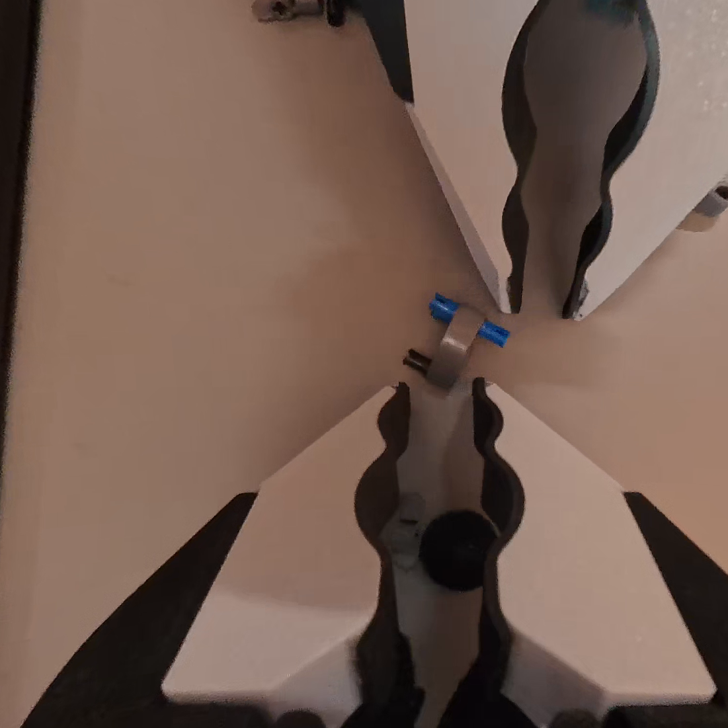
Camera distance of the spot at (253, 223)?
a) 18.1 centimetres
b) 37.2 centimetres
a
Measure the spot at (253, 223) to the spot at (285, 65), straight line.
a) 2.4 centimetres
b) 5.1 centimetres
b
Let me check the distance from the spot at (20, 354) to the spot at (719, 674).
a) 20.3 centimetres
b) 13.4 centimetres
c) 8.9 centimetres
d) 30.7 centimetres
a
